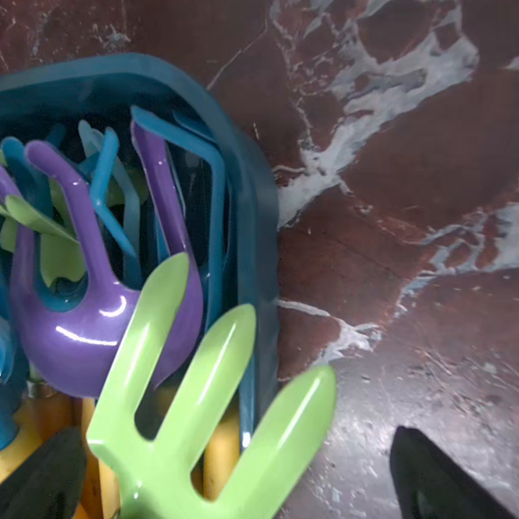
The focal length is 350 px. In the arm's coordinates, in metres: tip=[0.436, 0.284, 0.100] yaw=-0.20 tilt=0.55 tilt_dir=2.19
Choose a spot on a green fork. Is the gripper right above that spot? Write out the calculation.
Green fork: pixel (165, 512)
Spot straight below the gripper: (257, 415)
Error right in the image: about -0.031 m
Error up in the image: about -0.038 m
Image right, in the arm's axes = (cos(yaw), sin(yaw)) = (cos(-0.20), sin(-0.20)) = (0.980, -0.199)
Image up, in the arm's axes = (-sin(yaw), cos(yaw)) = (0.199, 0.980)
Move = error right * image right + error up * image up = -0.031 * (0.980, -0.199) + (-0.038) * (0.199, 0.980) = (-0.038, -0.031) m
New position = tip + move = (0.436, 0.284) + (-0.038, -0.031) = (0.398, 0.253) m
Distance to move = sqrt((-0.038)^2 + (-0.031)^2) = 0.049 m
Lined up (within 0.02 m)? 0.049 >= 0.02, so no
